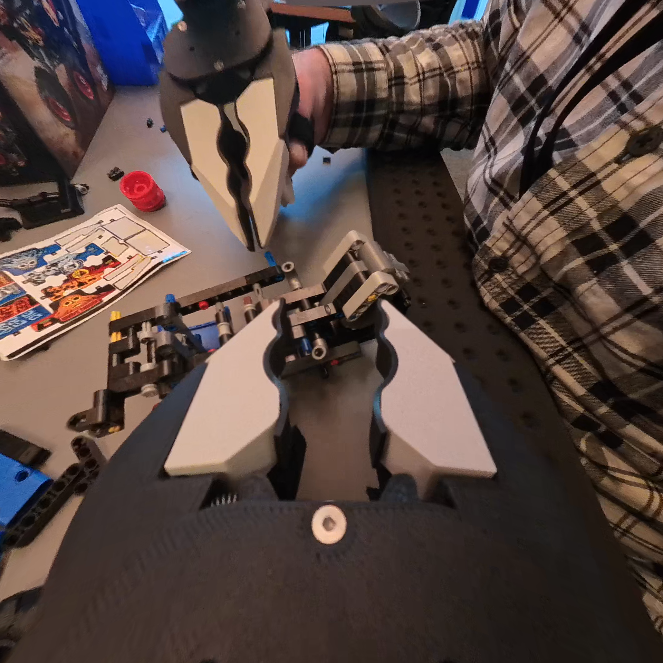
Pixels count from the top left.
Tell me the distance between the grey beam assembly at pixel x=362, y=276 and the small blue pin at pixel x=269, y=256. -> 7.9 cm
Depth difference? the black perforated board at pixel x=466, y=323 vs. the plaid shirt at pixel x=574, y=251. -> 5.7 cm
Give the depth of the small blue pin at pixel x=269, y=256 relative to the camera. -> 18.7 cm
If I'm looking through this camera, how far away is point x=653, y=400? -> 13.5 cm
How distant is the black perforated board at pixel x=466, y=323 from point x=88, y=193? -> 38.6 cm
